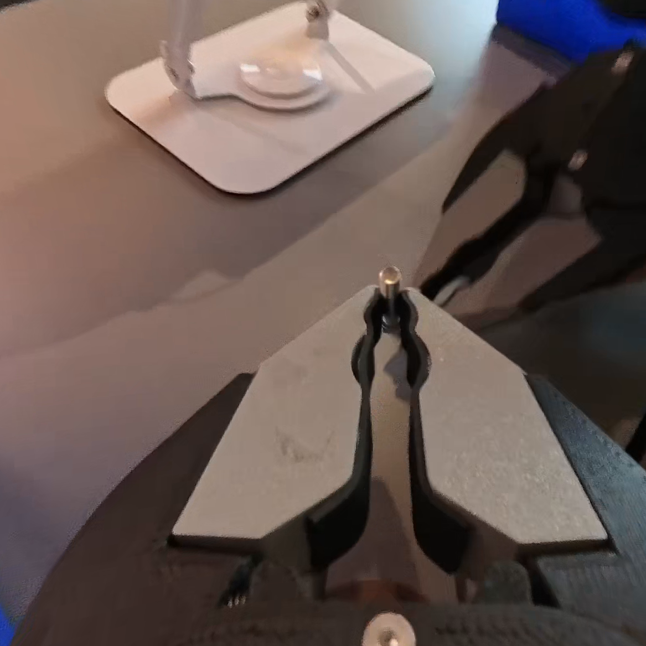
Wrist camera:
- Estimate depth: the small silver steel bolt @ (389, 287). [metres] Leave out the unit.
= 0.130
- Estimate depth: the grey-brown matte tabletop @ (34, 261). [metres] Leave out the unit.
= 0.289
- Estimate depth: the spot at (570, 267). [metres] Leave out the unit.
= 0.164
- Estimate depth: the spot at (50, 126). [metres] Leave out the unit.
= 0.351
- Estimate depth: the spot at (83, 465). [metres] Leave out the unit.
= 0.225
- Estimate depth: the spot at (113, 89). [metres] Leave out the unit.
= 0.366
